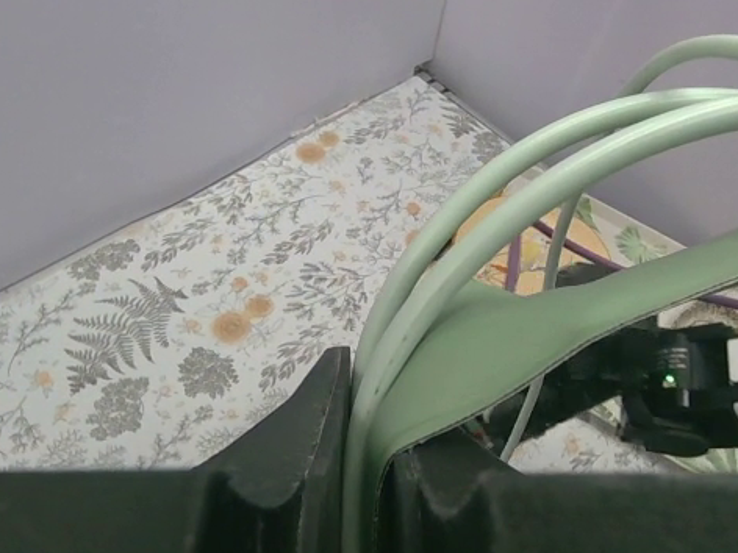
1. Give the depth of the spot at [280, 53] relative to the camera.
About 754 millimeters.
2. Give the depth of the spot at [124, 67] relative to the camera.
About 608 millimeters.
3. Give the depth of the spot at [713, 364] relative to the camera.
About 395 millimeters.
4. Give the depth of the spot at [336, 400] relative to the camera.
About 110 millimeters.
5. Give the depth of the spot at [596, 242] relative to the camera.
About 789 millimeters.
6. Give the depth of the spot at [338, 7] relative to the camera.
About 771 millimeters.
